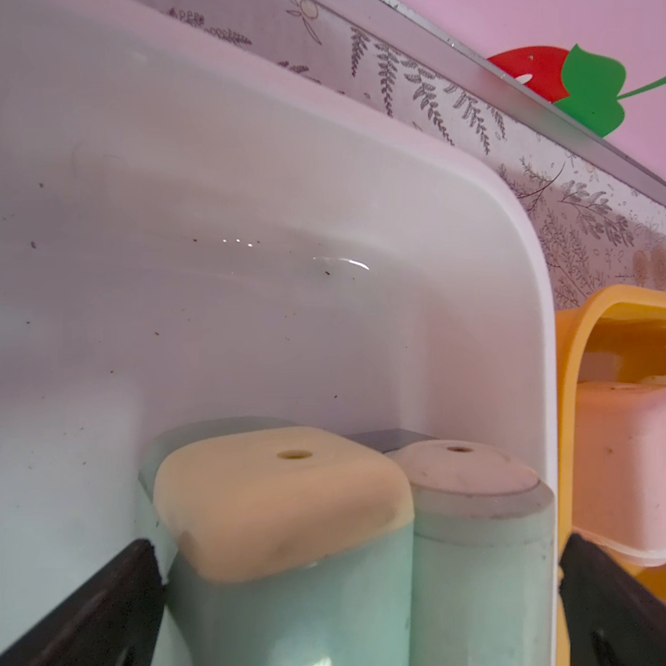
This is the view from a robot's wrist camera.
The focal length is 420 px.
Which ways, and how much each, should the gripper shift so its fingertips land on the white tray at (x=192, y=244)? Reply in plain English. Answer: The move is 0.06 m to the left, 0.04 m up and 0.08 m forward.
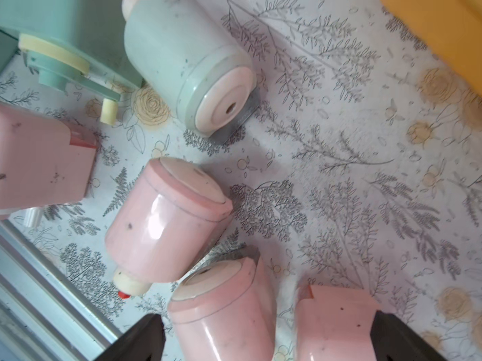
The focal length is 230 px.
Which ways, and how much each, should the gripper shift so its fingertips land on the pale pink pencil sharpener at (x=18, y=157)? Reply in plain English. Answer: The move is 0.17 m to the left, 0.04 m up and 0.09 m forward.
